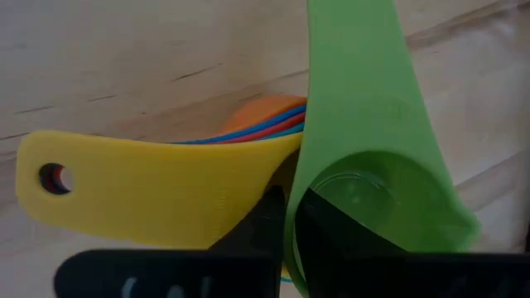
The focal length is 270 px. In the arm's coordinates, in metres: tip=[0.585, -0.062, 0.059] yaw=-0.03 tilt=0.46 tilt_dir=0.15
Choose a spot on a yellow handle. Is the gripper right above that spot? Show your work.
Yellow handle: pixel (159, 194)
Going straight down, the gripper lands at: (244, 161)
Error right in the picture ≈ -0.050 m
Error up in the picture ≈ 0.012 m, ignoring height (the point only appears below the landing spot because of the viewpoint)
Picture right, in the arm's axes = (cos(yaw), sin(yaw)) = (cos(-0.03), sin(-0.03)) = (1.000, -0.030)
Picture up, in the arm's axes = (-sin(yaw), cos(yaw)) = (0.030, 1.000)
Move = error right × picture right + error up × picture up = -0.050 × (1.000, -0.030) + 0.012 × (0.030, 1.000) = (-0.050, 0.013) m
Goal = tip + move = (0.585, -0.062) + (-0.050, 0.013) = (0.535, -0.049) m
Length of the move = √((-0.050)² + 0.013²) = 0.052 m
Lined up (within 0.02 m)? 0.052 ≥ 0.02, so no
